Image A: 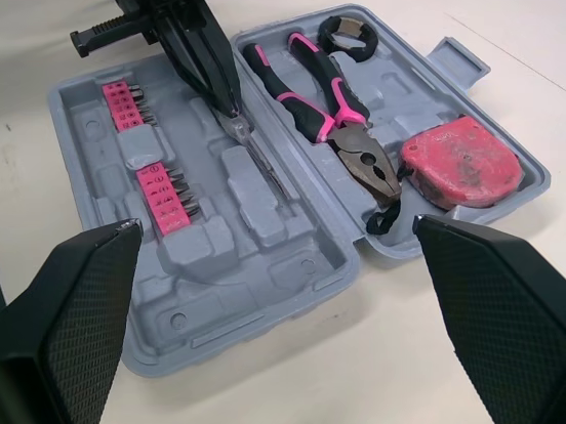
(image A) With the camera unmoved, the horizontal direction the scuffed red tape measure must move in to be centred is left.
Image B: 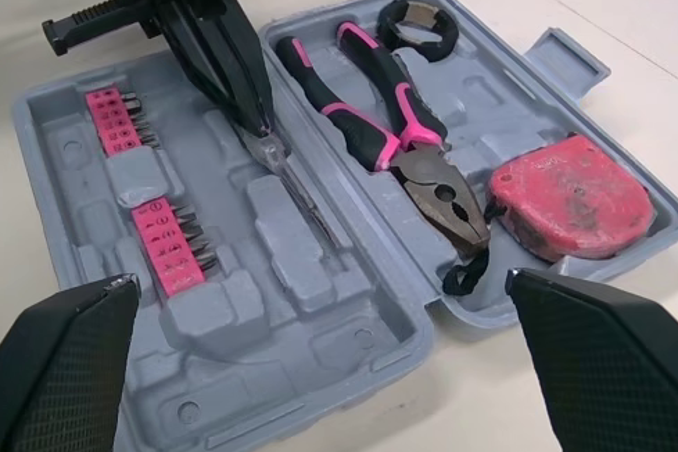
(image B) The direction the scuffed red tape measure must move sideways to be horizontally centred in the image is left.
